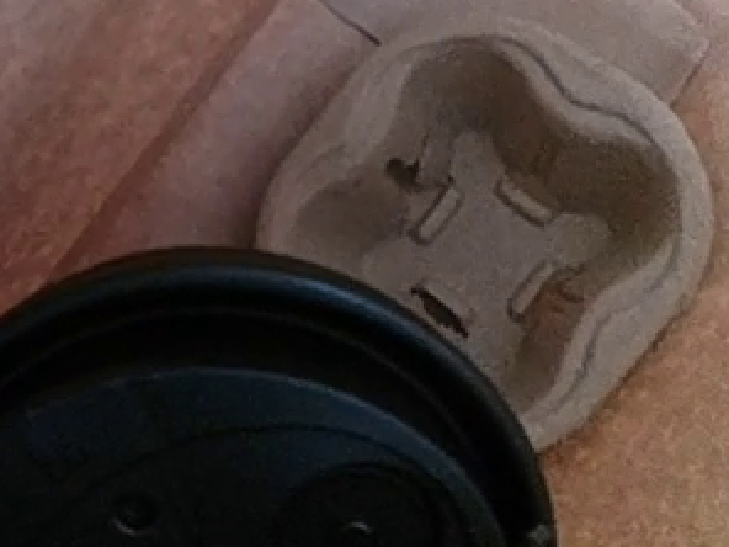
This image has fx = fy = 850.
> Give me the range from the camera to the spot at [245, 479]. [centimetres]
approx. 8.7 centimetres
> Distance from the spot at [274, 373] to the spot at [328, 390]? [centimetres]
approx. 0.6 centimetres
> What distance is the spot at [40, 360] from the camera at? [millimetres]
approx. 90 millimetres
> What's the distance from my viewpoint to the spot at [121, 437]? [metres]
approx. 0.084 metres
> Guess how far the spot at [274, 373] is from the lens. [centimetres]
approx. 8.6 centimetres
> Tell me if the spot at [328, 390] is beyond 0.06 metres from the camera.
yes
